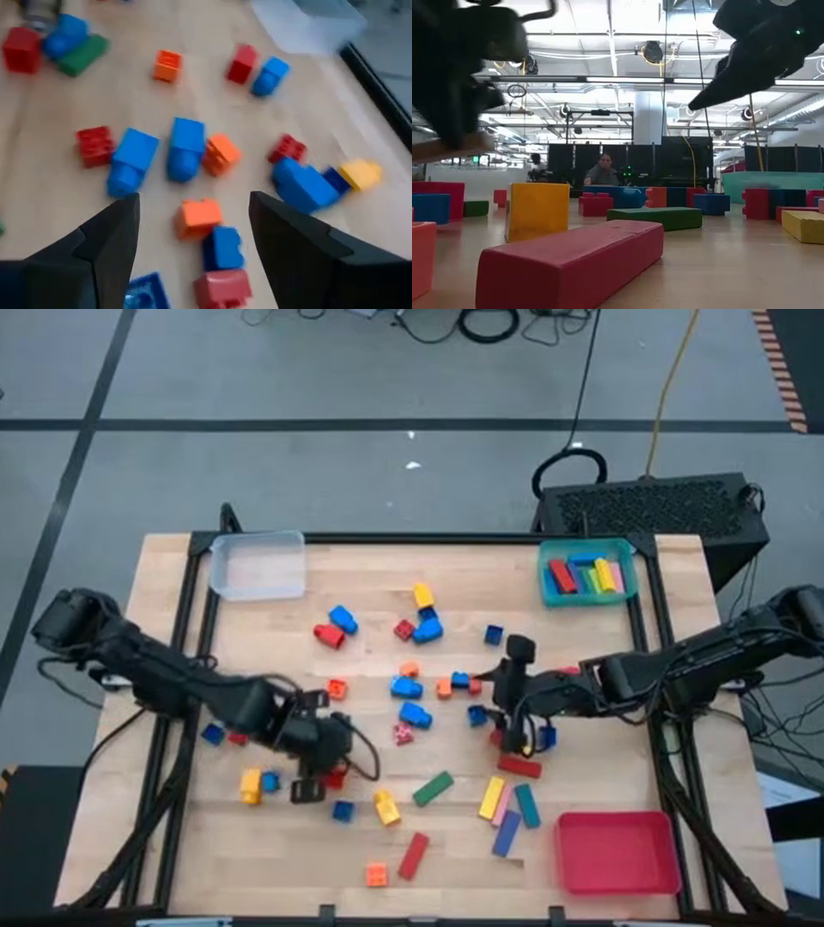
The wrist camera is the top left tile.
- the orange brick located at (x=200, y=214) left/right of gripper: right
- Camera frame vertical offset sign from the gripper's centerline for the orange brick located at (x=200, y=214): down
- the orange brick located at (x=200, y=214) offset from the gripper tips along pointing direction: 3.8 in
